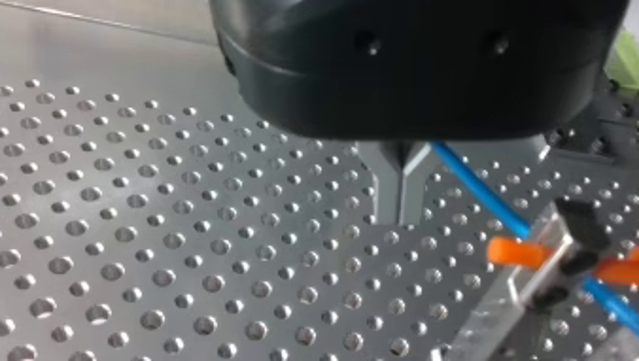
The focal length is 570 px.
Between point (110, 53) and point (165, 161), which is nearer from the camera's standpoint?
point (165, 161)

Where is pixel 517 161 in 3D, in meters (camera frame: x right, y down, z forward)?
(0.121, -0.012, 0.346)

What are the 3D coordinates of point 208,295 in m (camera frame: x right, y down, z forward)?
(-0.045, 0.048, 0.240)

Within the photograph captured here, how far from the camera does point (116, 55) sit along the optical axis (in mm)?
342

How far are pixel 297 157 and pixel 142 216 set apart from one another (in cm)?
8.6

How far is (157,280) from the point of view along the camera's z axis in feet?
0.800

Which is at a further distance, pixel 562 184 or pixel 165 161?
pixel 562 184

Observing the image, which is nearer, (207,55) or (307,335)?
(307,335)

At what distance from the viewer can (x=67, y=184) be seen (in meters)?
0.268

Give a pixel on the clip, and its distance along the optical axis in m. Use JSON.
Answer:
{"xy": [611, 267], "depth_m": 0.069}

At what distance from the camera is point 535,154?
35.4 centimetres

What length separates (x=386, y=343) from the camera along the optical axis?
0.239 m

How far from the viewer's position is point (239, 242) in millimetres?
262

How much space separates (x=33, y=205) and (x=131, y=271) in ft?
0.180

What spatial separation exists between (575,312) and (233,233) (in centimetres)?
16.9

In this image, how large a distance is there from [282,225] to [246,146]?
5.6cm

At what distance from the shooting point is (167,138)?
30.0 cm

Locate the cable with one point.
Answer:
(484, 197)

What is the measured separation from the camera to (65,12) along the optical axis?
1.184 ft
